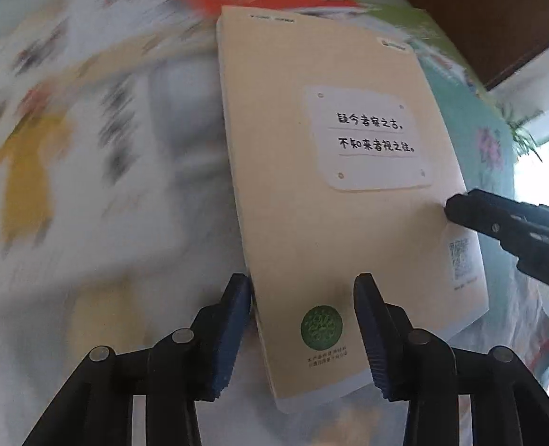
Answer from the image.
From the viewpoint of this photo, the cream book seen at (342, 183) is fifteen centimetres away.
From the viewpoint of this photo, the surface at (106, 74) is thirteen centimetres away.
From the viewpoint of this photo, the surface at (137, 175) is thirteen centimetres away.
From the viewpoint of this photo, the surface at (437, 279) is fifteen centimetres away.
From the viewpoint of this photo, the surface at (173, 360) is seven centimetres away.
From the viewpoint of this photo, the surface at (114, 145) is thirteen centimetres away.
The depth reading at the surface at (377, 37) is nineteen centimetres.
